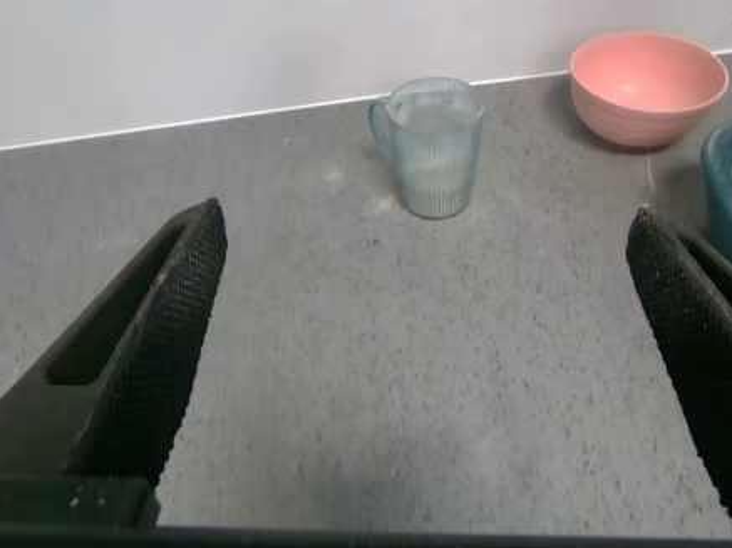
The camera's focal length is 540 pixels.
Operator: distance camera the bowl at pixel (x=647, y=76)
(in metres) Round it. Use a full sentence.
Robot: The depth of the bowl at pixel (x=647, y=76) is 0.58 metres.
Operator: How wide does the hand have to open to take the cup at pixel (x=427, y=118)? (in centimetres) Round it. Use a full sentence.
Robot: The cup at pixel (x=427, y=118) has a width of 8 centimetres.
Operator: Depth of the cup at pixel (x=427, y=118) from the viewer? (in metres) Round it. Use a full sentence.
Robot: The distance from the camera to the cup at pixel (x=427, y=118) is 0.50 metres.
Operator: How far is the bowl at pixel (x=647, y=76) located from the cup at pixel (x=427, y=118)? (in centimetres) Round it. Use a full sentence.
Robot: A string stretched from the bowl at pixel (x=647, y=76) to the cup at pixel (x=427, y=118) would measure 26 centimetres.
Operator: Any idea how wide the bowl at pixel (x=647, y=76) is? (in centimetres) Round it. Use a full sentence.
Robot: Edge to edge, the bowl at pixel (x=647, y=76) spans 14 centimetres.
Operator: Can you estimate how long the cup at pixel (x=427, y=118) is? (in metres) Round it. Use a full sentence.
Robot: The physical length of the cup at pixel (x=427, y=118) comes to roughly 0.12 metres.
